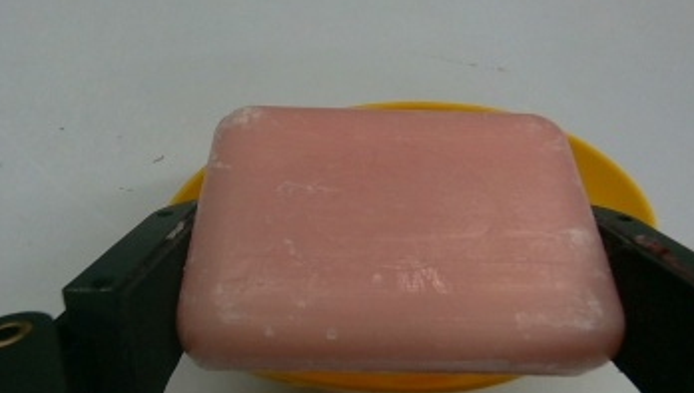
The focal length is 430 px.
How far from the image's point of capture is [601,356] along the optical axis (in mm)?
71

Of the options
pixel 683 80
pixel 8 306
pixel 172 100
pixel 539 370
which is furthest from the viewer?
pixel 683 80

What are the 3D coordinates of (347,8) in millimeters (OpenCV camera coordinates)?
(0, -95, 219)

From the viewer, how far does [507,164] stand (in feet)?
0.277

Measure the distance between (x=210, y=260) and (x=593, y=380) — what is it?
0.142 meters

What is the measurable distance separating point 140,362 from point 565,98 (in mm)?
204

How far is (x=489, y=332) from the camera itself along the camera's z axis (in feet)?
0.225

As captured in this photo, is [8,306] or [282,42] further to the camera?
[282,42]

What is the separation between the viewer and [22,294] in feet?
0.486

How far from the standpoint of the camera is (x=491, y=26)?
220 millimetres

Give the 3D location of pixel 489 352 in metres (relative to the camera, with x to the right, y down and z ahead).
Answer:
(0.023, 0.025, 0.069)

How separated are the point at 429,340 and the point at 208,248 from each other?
40 mm

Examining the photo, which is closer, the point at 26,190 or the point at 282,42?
the point at 26,190

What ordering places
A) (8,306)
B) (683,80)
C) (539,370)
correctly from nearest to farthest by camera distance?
(539,370)
(8,306)
(683,80)

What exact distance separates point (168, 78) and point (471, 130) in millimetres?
153

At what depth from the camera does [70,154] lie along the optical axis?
0.173m

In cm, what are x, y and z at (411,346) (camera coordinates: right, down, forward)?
(1.0, 2.4, 6.8)

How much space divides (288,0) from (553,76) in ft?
0.444

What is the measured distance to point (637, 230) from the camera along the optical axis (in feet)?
0.261

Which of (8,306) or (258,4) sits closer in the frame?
(8,306)

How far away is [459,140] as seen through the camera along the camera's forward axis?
0.087 meters

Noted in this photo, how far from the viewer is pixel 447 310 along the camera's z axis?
7.0 centimetres

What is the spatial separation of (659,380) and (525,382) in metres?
0.084
